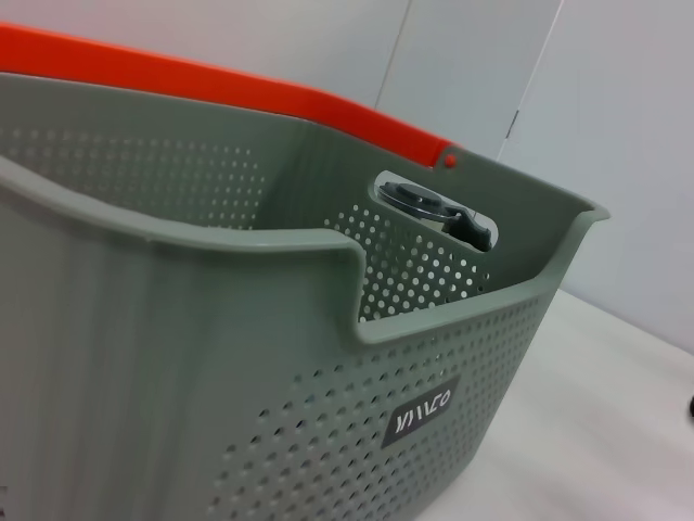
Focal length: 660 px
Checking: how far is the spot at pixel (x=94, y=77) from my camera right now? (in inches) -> Depth: 15.0 inches.
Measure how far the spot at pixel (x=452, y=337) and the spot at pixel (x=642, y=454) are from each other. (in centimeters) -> About 35.8 centimeters apart.
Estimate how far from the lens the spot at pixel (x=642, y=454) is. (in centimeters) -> I'd say 55.1 centimeters.
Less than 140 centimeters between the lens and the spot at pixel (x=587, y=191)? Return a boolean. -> True
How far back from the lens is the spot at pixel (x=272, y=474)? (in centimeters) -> It's roughly 22.5 centimeters from the lens.
